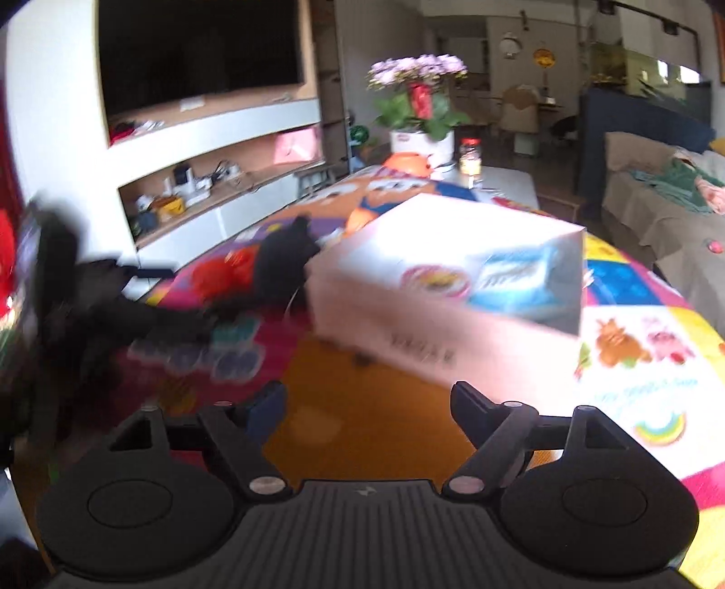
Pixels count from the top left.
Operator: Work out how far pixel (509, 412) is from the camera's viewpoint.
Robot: 9.2 centimeters
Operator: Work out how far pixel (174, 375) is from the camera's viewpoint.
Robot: 25.7 centimeters
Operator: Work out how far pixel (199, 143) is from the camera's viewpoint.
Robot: 159.7 centimeters
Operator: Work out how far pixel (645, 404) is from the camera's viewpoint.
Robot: 18.3 centimeters
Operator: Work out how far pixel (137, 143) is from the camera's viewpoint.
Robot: 122.6 centimeters
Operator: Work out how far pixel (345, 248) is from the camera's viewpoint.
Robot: 28.5 centimeters
